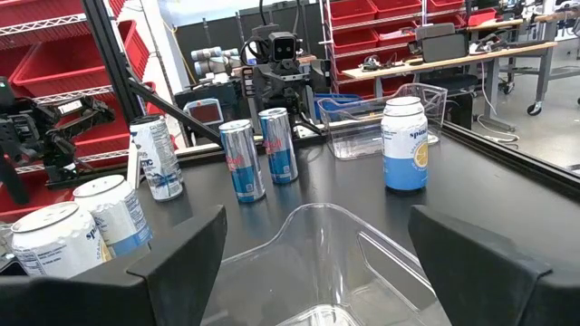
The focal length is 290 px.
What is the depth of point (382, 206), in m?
0.435
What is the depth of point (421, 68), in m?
2.282
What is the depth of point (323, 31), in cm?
317.4
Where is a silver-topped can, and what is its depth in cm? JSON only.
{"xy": [149, 132], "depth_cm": 55.7}
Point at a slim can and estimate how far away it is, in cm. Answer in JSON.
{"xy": [275, 122], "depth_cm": 52.9}
